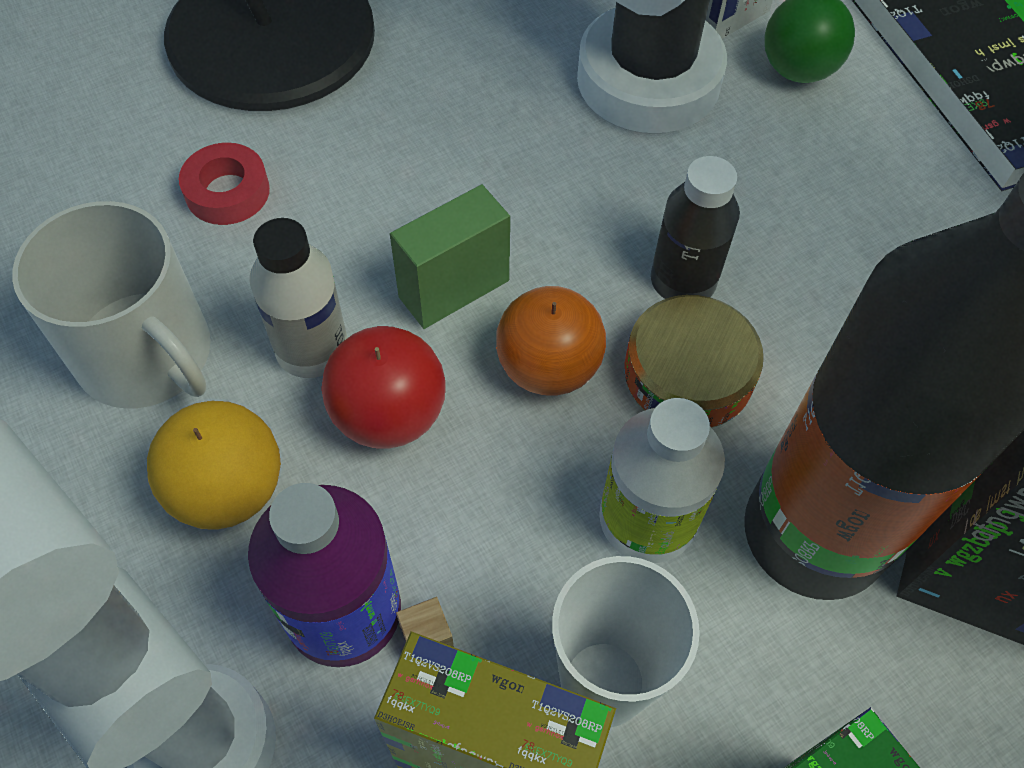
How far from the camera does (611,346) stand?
68.8 cm

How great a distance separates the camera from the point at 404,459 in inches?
25.38

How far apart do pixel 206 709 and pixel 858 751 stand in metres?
0.291

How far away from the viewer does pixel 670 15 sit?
27.95 inches

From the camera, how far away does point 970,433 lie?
1.365 ft

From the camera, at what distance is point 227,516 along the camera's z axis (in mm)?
581

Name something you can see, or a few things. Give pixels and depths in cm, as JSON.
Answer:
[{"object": "bottle", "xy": [696, 230], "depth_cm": 63.8}]

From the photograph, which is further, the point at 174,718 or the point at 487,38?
the point at 487,38

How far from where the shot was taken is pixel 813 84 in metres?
0.810

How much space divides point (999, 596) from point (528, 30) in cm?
54.9

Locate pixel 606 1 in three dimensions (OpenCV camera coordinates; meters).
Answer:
(0.078, -0.317, 0.853)

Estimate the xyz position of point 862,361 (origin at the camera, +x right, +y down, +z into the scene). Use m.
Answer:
(0.146, -0.009, 0.429)

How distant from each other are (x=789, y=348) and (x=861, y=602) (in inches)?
6.90

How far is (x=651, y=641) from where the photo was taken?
54.7 centimetres

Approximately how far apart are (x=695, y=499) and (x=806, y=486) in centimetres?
5.7

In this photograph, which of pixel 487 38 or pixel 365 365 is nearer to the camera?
pixel 365 365

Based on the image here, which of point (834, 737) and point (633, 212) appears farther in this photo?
point (633, 212)

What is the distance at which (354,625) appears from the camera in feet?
1.721
